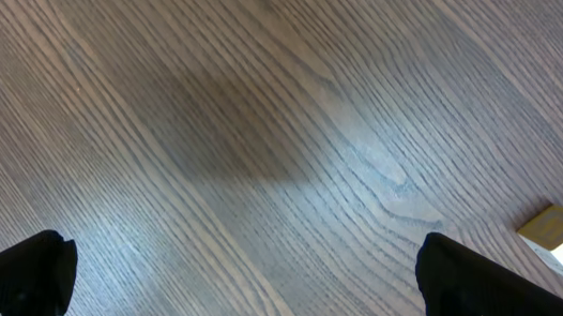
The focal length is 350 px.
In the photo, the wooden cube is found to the right of the gripper.
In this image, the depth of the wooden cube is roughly 21.0 centimetres.
